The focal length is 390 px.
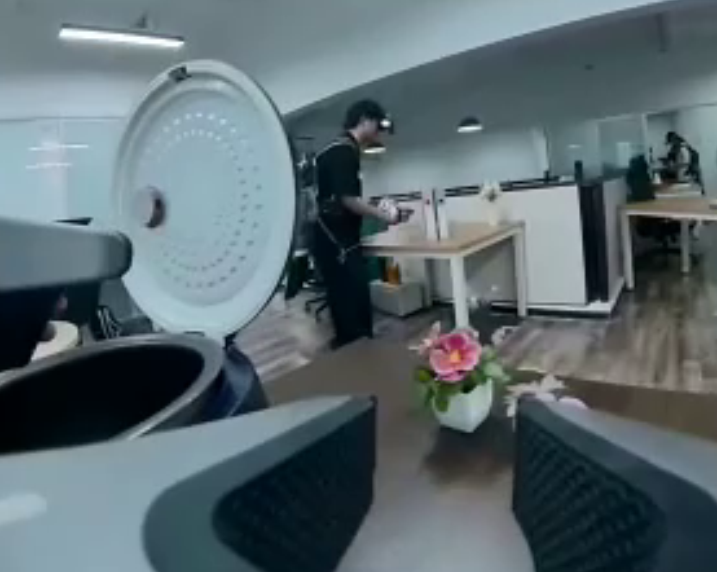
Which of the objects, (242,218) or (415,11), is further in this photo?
(415,11)

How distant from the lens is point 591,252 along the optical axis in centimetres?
238.7

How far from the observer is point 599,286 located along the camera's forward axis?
7.999 feet

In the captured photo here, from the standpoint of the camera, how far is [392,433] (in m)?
0.554

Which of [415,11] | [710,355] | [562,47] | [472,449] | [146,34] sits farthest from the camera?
[562,47]

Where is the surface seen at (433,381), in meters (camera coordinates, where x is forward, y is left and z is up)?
(0.486, -0.090, -0.121)

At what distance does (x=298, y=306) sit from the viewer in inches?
162.78

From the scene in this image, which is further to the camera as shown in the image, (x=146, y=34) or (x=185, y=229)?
(x=146, y=34)

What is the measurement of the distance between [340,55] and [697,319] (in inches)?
149.65

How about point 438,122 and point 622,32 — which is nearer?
point 622,32

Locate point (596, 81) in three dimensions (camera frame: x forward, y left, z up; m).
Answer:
(3.979, -3.037, 2.609)

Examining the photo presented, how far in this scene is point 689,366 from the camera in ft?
5.127

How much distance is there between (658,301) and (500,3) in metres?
2.573

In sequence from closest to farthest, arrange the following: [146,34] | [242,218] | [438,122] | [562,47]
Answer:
[242,218], [146,34], [562,47], [438,122]

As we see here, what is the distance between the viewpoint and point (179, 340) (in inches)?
14.70

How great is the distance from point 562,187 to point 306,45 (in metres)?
3.070

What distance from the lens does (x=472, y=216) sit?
2729mm

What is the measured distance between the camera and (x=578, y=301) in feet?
8.198

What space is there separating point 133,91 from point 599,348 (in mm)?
5499

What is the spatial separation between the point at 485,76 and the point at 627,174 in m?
2.604

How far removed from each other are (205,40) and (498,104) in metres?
4.112

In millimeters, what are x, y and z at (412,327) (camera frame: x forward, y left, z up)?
(2992, -405, -320)

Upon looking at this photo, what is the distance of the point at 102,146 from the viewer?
4.220 m
